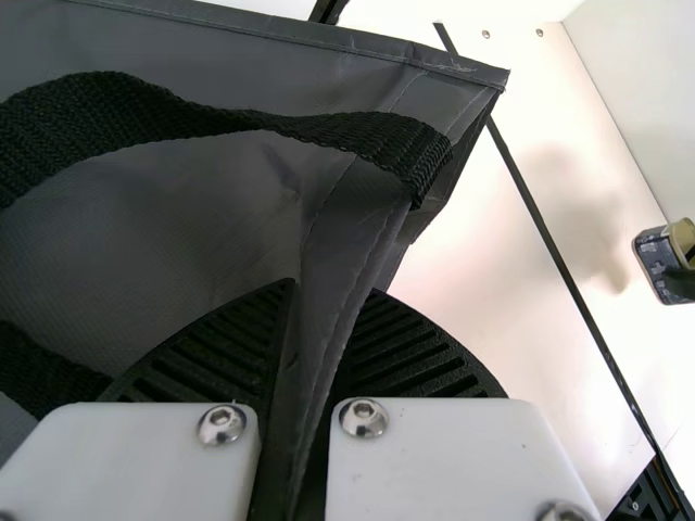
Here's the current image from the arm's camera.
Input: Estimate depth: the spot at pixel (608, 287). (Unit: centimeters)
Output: It's 55.1 cm away.
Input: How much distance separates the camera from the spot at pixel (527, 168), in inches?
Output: That's 21.6 in.
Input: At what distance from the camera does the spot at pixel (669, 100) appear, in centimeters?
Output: Depth: 62.8 cm.
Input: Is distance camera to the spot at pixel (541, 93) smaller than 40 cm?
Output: no
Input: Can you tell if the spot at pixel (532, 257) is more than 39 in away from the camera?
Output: no
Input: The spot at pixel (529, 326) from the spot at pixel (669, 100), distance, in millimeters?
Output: I get 449 mm.
